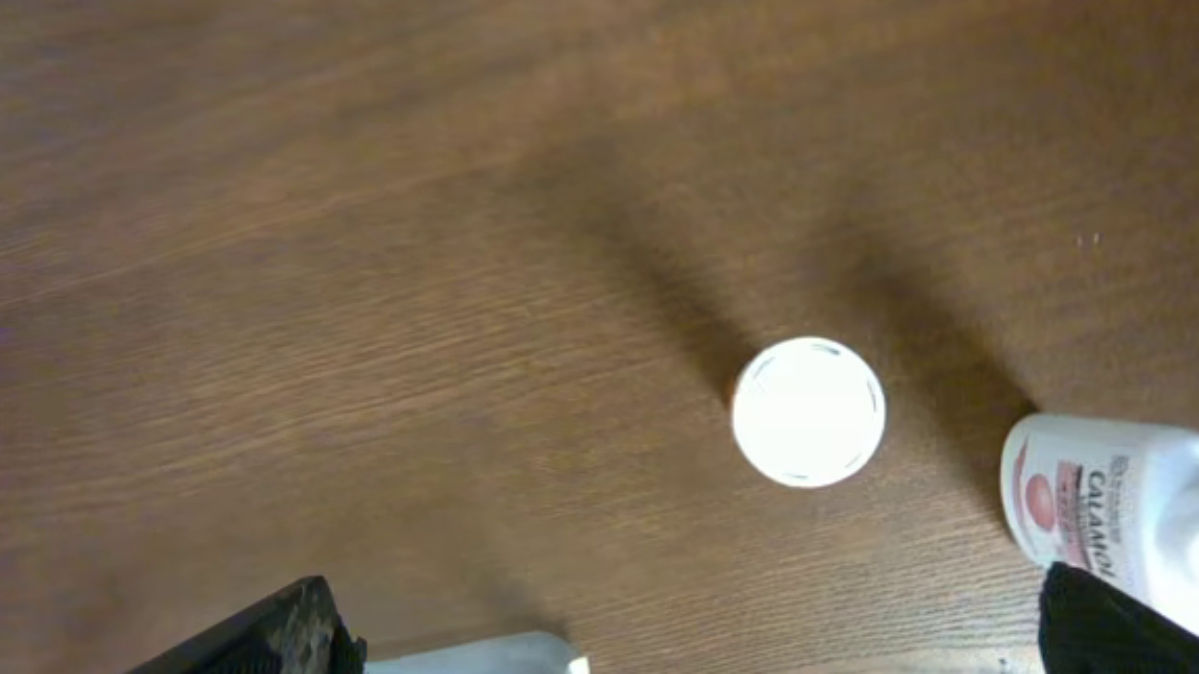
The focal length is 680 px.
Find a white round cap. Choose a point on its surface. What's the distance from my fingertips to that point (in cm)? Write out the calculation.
Where the fingertips would meet: pixel (659, 615), depth ≈ 9.5 cm
White round cap: pixel (810, 412), depth ≈ 15.5 cm
Ahead = object depth - fingertip depth = 15.5 - 9.5 = 6.0 cm
Right of the fingertips ≈ 3.4 cm
Down from the fingertips ≈ -2.5 cm
Straight-line distance = sqrt(ahead^2 + right^2 + down^2) = sqrt(6.0^2 + 3.4^2 + (-2.5)^2) = 7.3 cm
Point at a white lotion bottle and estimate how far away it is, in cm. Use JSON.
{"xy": [1095, 506], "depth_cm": 21.2}
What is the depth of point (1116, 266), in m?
0.28
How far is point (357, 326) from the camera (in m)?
0.30
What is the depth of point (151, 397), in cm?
30.9
